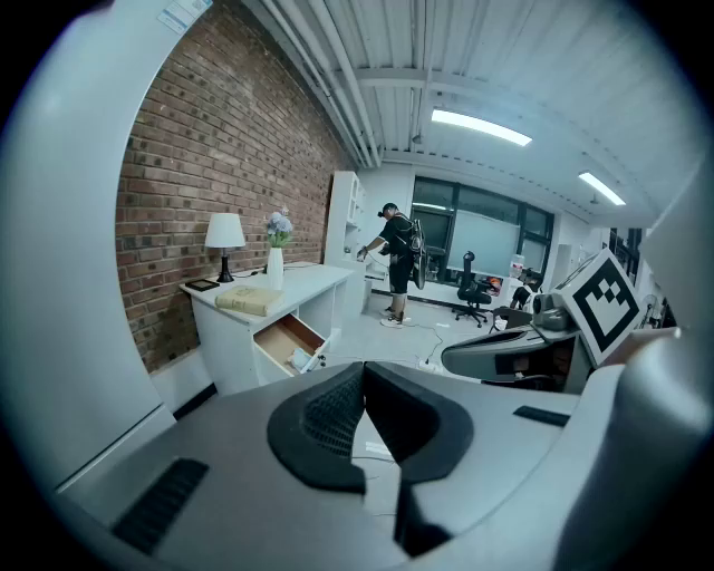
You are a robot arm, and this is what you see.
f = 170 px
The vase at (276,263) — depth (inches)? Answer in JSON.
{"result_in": 28.0}
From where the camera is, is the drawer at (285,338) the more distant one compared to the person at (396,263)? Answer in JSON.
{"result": false}
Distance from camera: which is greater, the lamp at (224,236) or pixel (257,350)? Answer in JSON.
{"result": "lamp at (224,236)"}
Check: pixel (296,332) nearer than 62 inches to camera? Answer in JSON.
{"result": true}
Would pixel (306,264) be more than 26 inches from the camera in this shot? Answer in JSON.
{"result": true}
